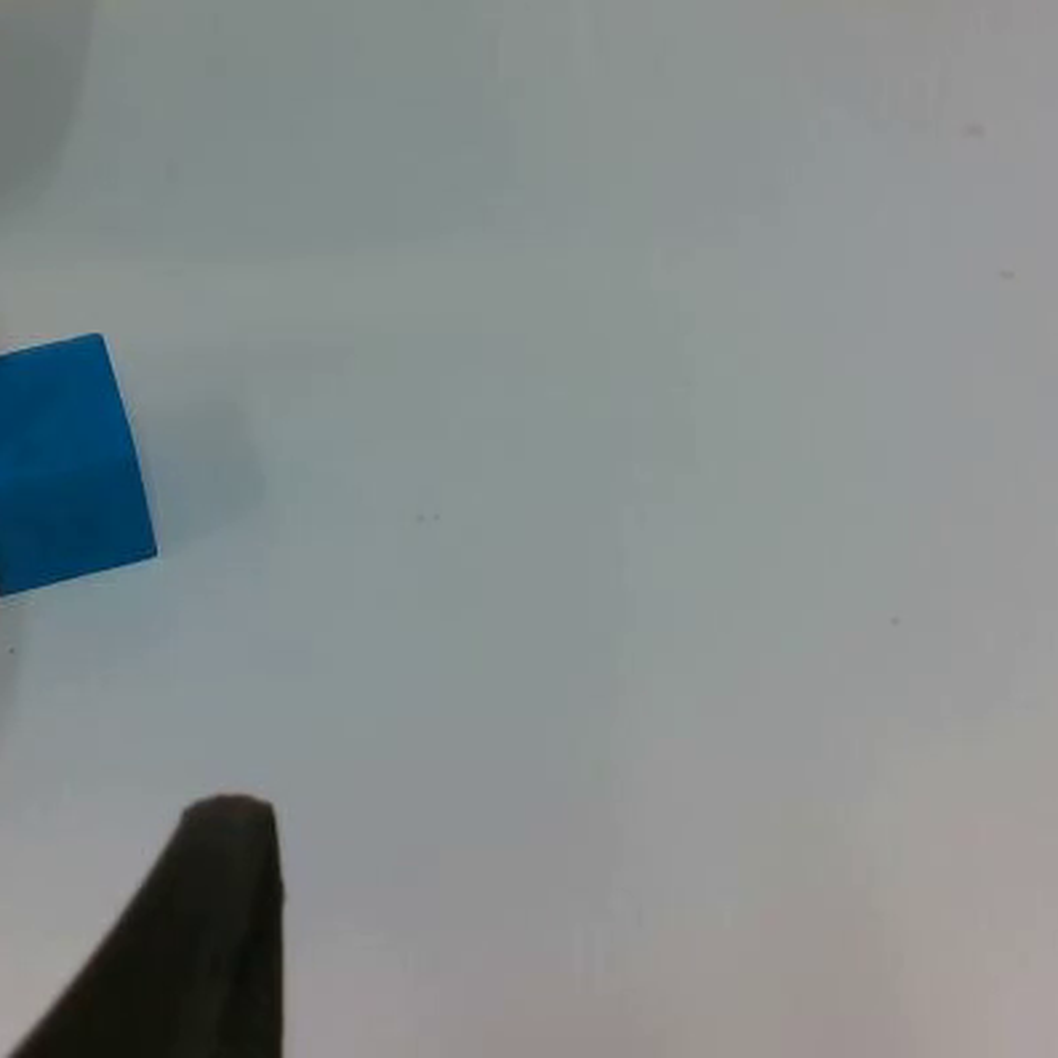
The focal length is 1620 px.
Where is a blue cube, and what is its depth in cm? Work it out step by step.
Pixel: (46, 462)
Edge pixels: (18, 352), (74, 577)
Apparent size = √((74 - 18)² + (577 - 352)²) = 232 px
Physical size ≈ 6.7 cm
Distance = focal length × physical size / apparent size = 1620 × 6.7 / 232 = 46.8 cm
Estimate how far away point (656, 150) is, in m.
0.59
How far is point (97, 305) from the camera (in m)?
0.55
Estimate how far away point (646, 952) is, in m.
0.40
